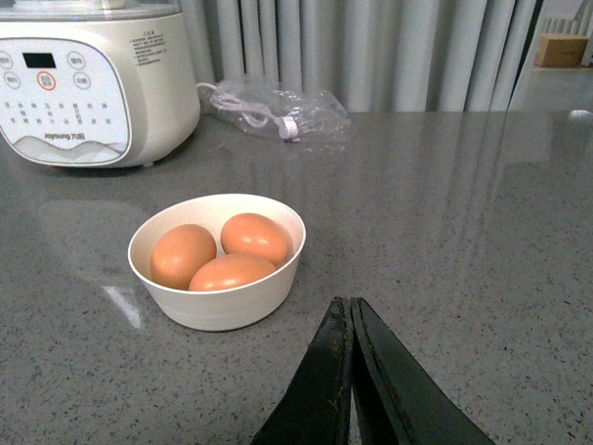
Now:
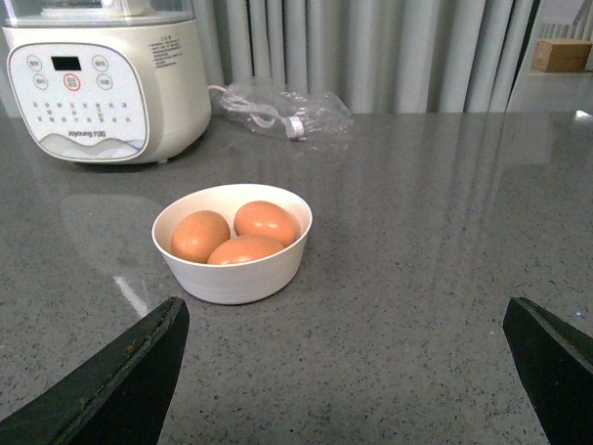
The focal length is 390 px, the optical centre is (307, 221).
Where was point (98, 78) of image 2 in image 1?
[74, 77]
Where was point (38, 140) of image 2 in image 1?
[12, 142]
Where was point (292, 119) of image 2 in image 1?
[286, 119]
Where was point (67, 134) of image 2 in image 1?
[43, 136]
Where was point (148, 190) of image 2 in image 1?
[130, 196]
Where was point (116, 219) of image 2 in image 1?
[95, 230]
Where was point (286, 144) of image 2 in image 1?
[280, 145]
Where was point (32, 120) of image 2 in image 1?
[5, 122]
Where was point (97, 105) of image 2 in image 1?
[74, 105]
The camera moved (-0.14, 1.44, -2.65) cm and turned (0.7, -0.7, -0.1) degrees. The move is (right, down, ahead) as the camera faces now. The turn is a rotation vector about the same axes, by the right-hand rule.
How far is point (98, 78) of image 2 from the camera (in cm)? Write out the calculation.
Match in image 1: (74, 77)
Lens distortion: small
Corrected for the turn = (74, 77) rotated by (-0.7, 0.7, 0.1) degrees = (82, 83)
Parallax in x = 82 - 98 = -16 px
Pixels from centre = 82 - 307 = -225 px
Depth = (focal length * move right - pixels from centre * move ahead) / parallax = (390 * (-0.14) - (-225) * (-2.65)) / (-16) = (-54.6 - 596.25) / (-16) = -650.85 / (-16) = 40.7 cm
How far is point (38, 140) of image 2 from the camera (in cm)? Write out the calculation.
Match in image 1: (12, 142)
Lens distortion: small
Corrected for the turn = (12, 142) rotated by (-0.7, 0.7, 0.1) degrees = (20, 147)
Parallax in x = 20 - 38 = -18 px
Pixels from centre = 20 - 307 = -287 px
Depth = (focal length * move right - pixels from centre * move ahead) / parallax = (390 * (-0.14) - (-287) * (-2.65)) / (-18) = (-54.6 - 760.55) / (-18) = -815.15 / (-18) = 45.3 cm
